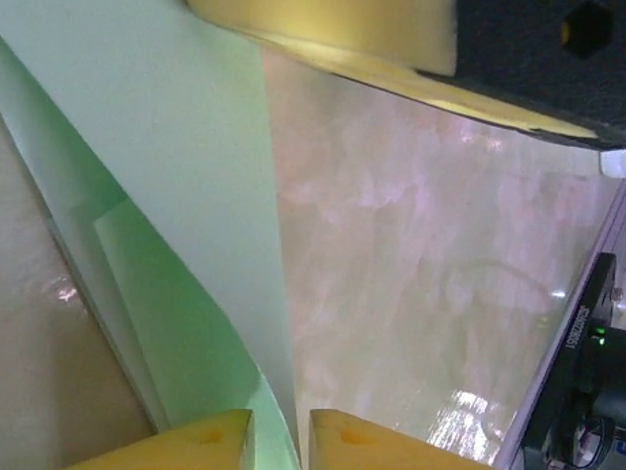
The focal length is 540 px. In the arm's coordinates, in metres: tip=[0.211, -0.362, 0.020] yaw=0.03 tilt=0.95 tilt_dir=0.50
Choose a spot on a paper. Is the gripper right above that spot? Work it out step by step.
Paper: at (193, 181)
Spot straight below the gripper: (246, 388)
Error right in the picture ≈ -0.013 m
Error up in the picture ≈ 0.039 m
Picture right, in the arm's axes = (cos(yaw), sin(yaw)) = (cos(0.03), sin(0.03)) = (1.000, 0.030)
Picture up, in the arm's axes = (-sin(yaw), cos(yaw)) = (-0.030, 1.000)
Move = error right * picture right + error up * picture up = -0.013 * (1.000, 0.030) + 0.039 * (-0.030, 1.000) = (-0.014, 0.039) m
Target = tip + move = (0.211, -0.362) + (-0.014, 0.039) = (0.197, -0.323) m
Length of the move = sqrt((-0.014)^2 + 0.039^2) = 0.041 m
Lined up (within 0.02 m)? 0.041 >= 0.02, so no
